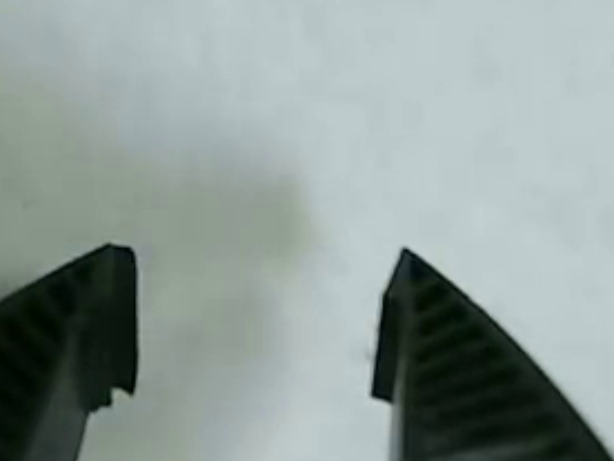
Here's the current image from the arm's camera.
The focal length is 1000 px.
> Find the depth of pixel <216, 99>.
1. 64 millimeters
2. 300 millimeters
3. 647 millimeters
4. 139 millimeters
4. 139 millimeters
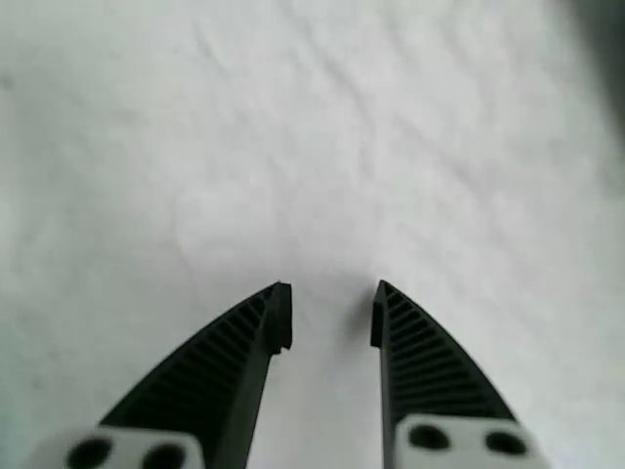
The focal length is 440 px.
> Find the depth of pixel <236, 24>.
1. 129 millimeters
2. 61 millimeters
1. 129 millimeters
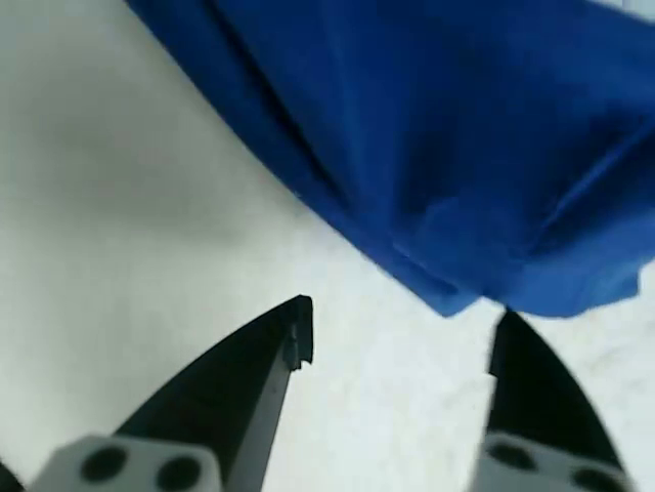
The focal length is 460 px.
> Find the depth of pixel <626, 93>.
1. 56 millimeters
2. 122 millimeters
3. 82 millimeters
2. 122 millimeters
